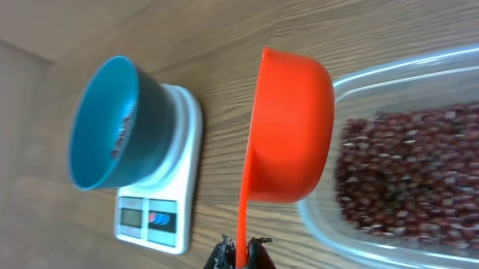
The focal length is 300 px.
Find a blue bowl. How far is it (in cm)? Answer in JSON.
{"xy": [119, 156], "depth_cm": 30.4}
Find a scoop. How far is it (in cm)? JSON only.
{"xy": [292, 118], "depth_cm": 10.2}
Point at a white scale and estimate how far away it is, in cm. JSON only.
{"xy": [156, 200], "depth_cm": 38.3}
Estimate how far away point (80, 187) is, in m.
0.349
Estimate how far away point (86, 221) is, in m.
0.543
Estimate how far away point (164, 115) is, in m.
0.342
